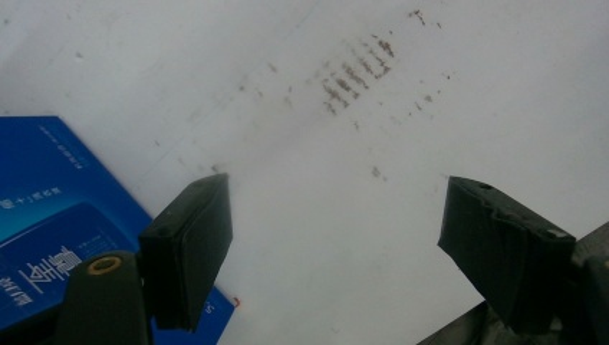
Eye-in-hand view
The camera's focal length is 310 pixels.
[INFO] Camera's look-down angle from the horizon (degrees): 78°
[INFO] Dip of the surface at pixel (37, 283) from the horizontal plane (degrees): 89°
